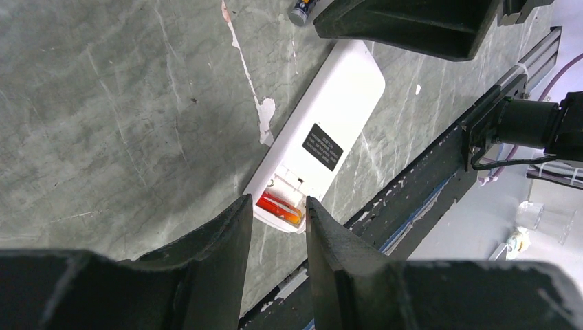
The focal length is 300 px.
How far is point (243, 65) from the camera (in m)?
0.162
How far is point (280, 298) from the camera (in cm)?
23.2
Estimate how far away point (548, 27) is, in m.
0.503
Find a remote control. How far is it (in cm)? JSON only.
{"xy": [328, 116], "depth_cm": 19.0}
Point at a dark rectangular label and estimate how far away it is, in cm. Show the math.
Location: (324, 147)
Endpoints: (314, 157), (331, 138)
Apparent span = √((331 − 314)² + (157 − 138)²) = 25 px
Physical span ≈ 1.7 cm
Distance from the camera = focal length × physical span ÷ apparent span = 300 × 1.7 ÷ 25 = 20.4 cm
